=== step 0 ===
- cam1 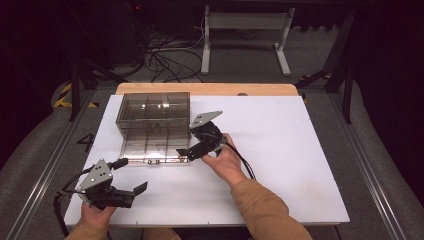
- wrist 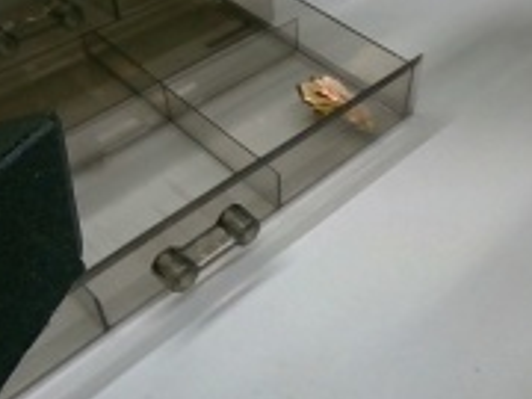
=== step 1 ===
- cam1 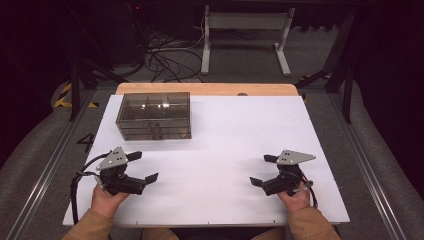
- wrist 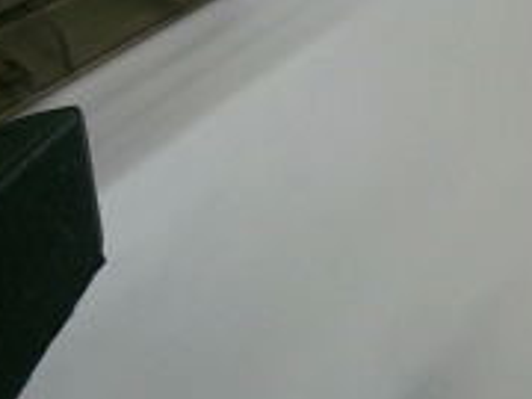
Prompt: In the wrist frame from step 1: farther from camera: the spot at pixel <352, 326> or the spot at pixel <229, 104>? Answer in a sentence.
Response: The spot at pixel <229, 104> is deeper.

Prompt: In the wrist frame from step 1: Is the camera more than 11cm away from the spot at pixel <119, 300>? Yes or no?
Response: yes

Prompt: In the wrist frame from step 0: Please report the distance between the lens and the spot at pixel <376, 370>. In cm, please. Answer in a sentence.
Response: I'd estimate 19.1cm.

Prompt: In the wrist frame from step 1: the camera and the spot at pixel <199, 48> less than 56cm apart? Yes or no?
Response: yes

